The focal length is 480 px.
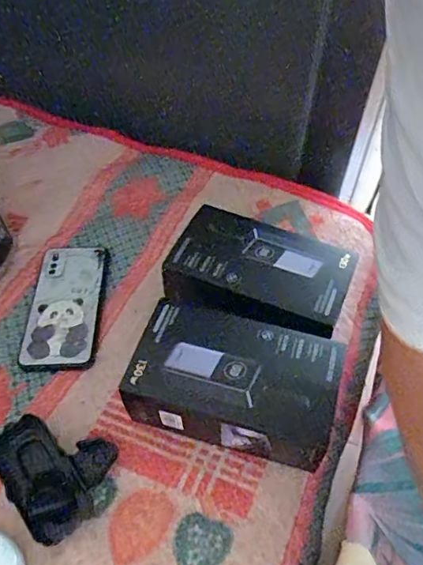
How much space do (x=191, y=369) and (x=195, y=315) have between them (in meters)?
0.056

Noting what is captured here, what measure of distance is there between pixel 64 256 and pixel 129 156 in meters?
0.197

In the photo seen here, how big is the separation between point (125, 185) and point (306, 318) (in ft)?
1.115

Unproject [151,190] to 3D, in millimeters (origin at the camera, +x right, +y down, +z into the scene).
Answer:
(-79, -123, 654)

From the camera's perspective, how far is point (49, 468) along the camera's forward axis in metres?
0.426

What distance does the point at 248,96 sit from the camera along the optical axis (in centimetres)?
61.6

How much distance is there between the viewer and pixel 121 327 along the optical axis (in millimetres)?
530

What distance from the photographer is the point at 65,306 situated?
541mm

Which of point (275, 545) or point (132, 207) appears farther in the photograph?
point (132, 207)

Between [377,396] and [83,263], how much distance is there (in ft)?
1.202

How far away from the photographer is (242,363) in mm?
411

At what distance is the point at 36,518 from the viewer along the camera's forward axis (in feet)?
1.303

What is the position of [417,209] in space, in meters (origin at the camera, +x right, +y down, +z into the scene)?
(0.080, -0.028, 0.181)

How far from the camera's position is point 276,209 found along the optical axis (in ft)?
2.051

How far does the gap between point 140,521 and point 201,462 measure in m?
0.071

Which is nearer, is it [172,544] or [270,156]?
[172,544]

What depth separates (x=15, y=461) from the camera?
42.4 centimetres

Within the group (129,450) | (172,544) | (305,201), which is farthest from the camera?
(305,201)

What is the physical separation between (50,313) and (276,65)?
39.9 centimetres

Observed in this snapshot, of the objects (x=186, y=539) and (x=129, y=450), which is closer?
(x=186, y=539)

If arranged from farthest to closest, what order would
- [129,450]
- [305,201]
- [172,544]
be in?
[305,201], [129,450], [172,544]

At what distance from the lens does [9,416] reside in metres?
0.465

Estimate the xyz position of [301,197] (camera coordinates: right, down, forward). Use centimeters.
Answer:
(12.2, -11.3, 63.7)
